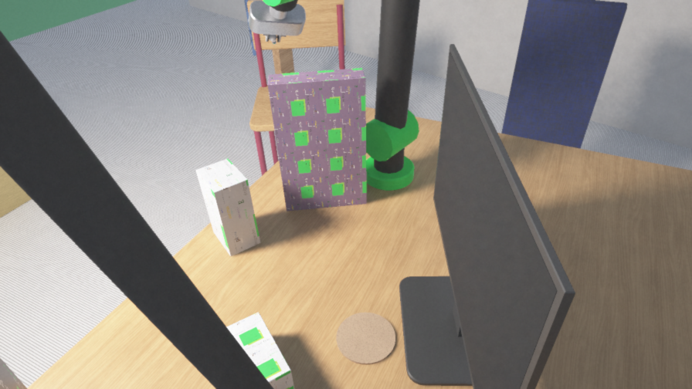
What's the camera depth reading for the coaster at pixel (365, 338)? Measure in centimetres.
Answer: 76.4
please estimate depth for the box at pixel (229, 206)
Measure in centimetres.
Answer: 87.1
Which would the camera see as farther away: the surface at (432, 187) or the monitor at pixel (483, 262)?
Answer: surface at (432, 187)
